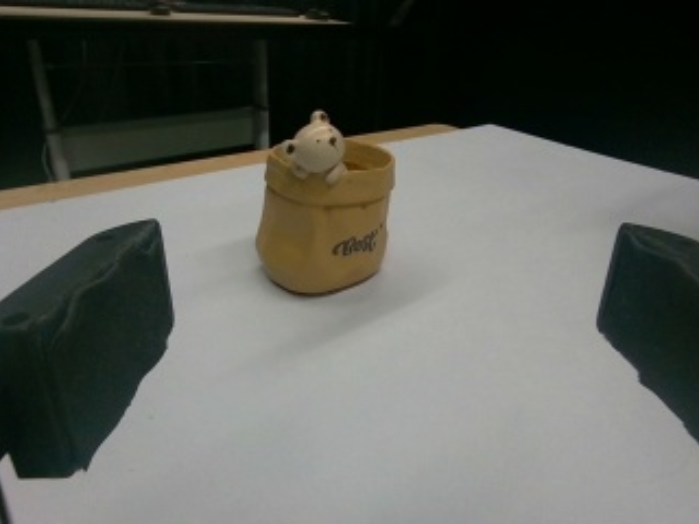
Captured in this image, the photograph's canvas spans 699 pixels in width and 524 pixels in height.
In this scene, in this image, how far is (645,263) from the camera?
0.080m

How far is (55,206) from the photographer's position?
15.05 inches

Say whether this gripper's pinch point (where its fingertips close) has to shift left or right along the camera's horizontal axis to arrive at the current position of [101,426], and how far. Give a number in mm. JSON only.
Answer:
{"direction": "left", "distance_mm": 43}

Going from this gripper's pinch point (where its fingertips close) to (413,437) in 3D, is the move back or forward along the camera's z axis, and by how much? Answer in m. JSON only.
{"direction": "forward", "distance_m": 0.094}

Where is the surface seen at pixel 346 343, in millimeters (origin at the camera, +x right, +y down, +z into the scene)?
(-2, 44, 254)

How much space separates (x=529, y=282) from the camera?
1.061 ft

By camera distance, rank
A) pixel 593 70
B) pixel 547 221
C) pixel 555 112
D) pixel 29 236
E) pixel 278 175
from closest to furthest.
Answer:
pixel 278 175
pixel 29 236
pixel 547 221
pixel 593 70
pixel 555 112

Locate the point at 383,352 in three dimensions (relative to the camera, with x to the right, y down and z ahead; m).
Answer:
(0.018, 0.048, 0.249)

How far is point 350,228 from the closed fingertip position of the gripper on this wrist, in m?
0.168

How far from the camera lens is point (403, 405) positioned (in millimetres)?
218

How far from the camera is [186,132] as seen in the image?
182.0 centimetres

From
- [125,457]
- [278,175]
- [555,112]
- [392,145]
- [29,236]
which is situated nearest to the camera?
[125,457]

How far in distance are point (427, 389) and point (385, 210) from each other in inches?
4.57

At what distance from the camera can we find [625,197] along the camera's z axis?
491 millimetres

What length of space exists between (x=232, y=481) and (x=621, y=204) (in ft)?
1.497

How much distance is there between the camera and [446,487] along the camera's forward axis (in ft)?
0.593

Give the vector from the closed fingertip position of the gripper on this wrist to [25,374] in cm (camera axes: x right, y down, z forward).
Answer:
(-4.7, 1.9, -4.7)

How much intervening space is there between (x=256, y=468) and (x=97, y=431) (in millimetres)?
125

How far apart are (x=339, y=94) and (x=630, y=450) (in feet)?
8.820

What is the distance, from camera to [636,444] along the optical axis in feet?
0.674

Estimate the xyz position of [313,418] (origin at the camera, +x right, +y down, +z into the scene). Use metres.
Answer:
(-0.016, 0.068, 0.208)

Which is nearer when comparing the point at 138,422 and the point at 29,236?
the point at 138,422

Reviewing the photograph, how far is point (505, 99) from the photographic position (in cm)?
105.7

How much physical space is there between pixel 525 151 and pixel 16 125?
168.0 centimetres

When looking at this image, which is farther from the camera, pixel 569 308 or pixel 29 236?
pixel 29 236

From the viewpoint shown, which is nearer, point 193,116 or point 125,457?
point 125,457

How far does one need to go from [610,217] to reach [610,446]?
0.976 feet
